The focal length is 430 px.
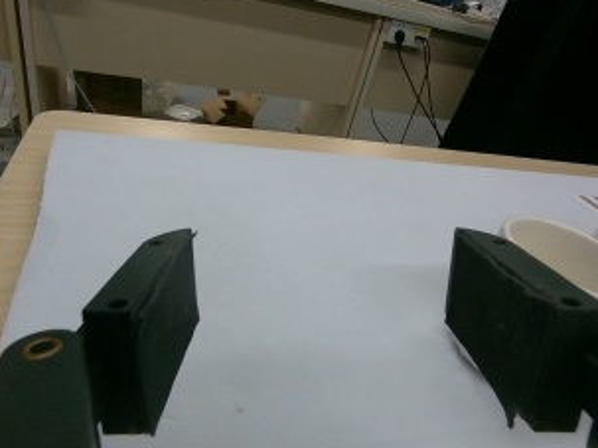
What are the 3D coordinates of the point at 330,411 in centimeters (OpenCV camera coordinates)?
(1.4, 8.1, 18.4)

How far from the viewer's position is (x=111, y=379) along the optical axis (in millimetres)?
69

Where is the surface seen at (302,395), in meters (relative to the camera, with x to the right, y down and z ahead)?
(0.002, 0.076, 0.188)

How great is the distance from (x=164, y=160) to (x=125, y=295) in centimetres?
27.9

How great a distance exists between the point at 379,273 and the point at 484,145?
54.51 inches

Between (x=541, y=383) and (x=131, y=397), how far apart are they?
6.8 centimetres

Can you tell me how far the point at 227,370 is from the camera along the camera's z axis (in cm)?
19.0

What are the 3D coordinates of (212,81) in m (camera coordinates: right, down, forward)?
(-0.316, -0.516, 1.549)

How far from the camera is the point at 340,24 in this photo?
5.045 ft

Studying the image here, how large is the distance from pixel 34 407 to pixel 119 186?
261 millimetres

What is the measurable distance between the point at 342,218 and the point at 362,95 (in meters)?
1.489

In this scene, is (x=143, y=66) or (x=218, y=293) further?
(x=143, y=66)

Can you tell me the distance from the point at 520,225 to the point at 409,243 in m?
0.101

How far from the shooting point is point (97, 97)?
1.662m

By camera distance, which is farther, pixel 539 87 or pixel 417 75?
pixel 417 75

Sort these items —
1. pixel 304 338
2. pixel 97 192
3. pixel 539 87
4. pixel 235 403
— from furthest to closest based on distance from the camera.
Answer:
pixel 539 87 → pixel 97 192 → pixel 304 338 → pixel 235 403

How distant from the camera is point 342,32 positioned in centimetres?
155.5

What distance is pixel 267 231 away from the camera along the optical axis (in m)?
0.285

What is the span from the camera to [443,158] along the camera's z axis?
521mm

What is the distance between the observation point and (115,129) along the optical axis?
1.296 ft

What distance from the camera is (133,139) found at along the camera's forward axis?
34.9 cm

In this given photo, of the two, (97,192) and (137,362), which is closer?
(137,362)

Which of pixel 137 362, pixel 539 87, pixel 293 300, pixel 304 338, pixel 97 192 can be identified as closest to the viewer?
pixel 137 362
